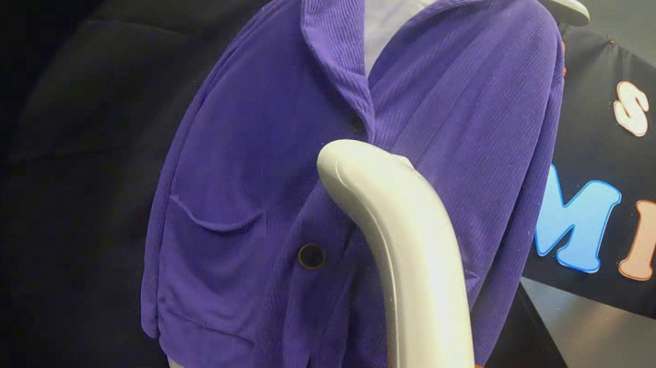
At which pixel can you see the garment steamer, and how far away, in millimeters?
(415, 310), 93 millimeters

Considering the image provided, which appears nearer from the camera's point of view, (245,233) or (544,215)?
(245,233)

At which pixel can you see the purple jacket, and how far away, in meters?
(276, 200), 0.265 meters

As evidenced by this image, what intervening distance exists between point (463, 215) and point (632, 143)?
916 millimetres

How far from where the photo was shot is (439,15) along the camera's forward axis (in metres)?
0.227

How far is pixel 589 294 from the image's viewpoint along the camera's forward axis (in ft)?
1.854

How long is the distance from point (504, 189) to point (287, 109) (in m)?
0.197

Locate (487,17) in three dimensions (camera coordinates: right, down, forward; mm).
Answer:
(128, -197, 223)

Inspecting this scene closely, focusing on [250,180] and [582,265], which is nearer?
[250,180]

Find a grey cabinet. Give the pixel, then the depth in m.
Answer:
(645, 356), 0.157 m

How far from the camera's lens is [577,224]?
0.612 meters

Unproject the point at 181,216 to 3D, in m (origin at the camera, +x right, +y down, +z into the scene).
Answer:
(-0.163, 0.030, 0.301)

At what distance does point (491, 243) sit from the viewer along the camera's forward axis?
20.6 cm

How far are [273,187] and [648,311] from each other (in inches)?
45.96

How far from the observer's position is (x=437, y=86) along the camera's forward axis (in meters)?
0.224

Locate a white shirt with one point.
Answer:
(396, 2)

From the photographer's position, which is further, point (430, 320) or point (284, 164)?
point (284, 164)

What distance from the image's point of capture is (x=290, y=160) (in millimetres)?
259

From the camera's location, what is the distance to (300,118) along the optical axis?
0.834 feet

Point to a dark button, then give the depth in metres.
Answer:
(310, 256), 0.228 metres

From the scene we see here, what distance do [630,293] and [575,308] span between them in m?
0.596

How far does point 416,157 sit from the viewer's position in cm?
21.7
